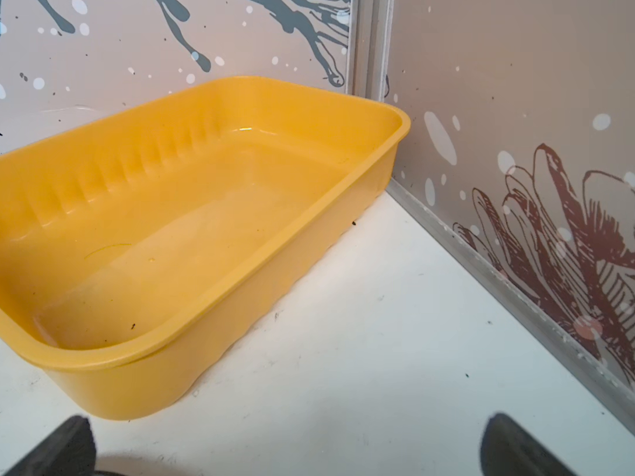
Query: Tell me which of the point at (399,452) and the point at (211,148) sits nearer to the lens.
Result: The point at (399,452)
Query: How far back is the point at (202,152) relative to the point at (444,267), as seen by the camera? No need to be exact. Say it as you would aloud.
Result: Twelve centimetres
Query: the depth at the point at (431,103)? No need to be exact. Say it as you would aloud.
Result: Forty-two centimetres
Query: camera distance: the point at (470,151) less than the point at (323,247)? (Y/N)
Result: N
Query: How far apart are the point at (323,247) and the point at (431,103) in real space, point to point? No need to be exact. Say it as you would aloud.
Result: Twenty-one centimetres
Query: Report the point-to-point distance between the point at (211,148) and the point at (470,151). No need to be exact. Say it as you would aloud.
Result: Twenty-eight centimetres
